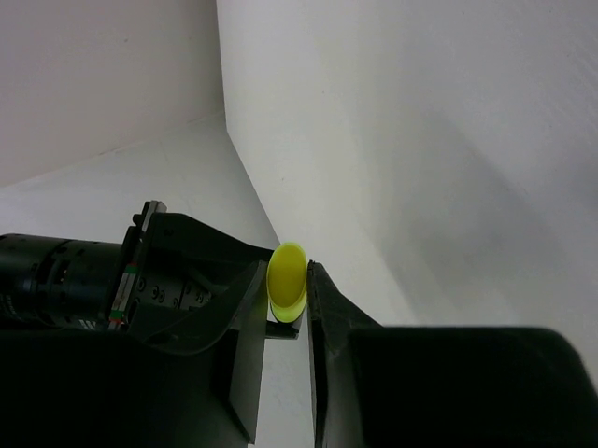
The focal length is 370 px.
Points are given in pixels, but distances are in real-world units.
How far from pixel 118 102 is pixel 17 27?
8.57 inches

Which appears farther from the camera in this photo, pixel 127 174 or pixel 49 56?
pixel 127 174

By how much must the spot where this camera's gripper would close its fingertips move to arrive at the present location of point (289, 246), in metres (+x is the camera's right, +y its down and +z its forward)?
(0.002, -0.010, -0.005)

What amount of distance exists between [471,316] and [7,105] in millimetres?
824

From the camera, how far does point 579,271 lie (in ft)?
0.572

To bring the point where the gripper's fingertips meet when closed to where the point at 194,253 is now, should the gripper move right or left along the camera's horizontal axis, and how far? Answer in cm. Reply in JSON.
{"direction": "left", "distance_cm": 4.8}

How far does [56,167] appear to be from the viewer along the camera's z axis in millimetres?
839

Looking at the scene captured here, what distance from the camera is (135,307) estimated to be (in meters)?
0.181

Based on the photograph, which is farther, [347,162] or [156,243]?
[347,162]

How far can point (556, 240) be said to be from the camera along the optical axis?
7.08 inches

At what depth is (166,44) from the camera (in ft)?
2.339

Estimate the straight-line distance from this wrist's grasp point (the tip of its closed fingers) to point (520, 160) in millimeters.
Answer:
131

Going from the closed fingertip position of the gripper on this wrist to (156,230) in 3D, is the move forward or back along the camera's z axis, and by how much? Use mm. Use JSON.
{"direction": "forward", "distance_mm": 43}

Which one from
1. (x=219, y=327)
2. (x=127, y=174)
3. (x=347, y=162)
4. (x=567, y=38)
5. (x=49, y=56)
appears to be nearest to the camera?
(x=219, y=327)

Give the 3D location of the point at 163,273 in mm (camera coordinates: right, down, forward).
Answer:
(-76, 27, 200)

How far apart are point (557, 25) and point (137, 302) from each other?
8.75 inches

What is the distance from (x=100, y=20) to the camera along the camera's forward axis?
0.614 m

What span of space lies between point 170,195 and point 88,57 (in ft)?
1.035

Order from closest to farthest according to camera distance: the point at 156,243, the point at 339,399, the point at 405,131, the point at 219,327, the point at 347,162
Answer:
1. the point at 339,399
2. the point at 219,327
3. the point at 156,243
4. the point at 405,131
5. the point at 347,162

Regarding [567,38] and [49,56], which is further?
[49,56]

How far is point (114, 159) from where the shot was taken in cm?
86.5

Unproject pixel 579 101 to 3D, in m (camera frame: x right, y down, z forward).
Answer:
(0.113, -0.050, 0.147)

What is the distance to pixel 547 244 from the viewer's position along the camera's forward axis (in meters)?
0.186

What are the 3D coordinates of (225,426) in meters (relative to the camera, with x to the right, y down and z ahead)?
(-0.015, 0.040, 0.071)

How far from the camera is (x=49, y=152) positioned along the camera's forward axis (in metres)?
0.794

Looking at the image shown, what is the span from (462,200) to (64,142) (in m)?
0.851

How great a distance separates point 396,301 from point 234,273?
9.00 inches
